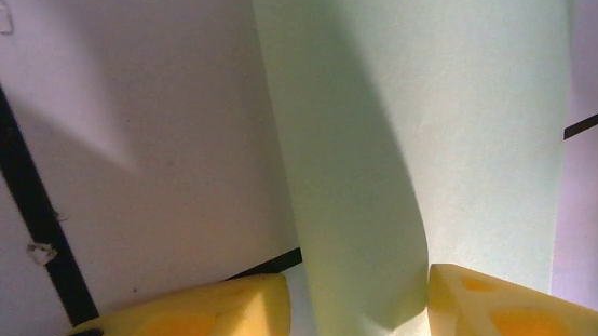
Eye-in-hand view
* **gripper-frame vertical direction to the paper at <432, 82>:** up
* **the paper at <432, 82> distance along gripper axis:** 0.022 m
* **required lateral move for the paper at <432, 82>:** right
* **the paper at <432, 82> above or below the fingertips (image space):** above
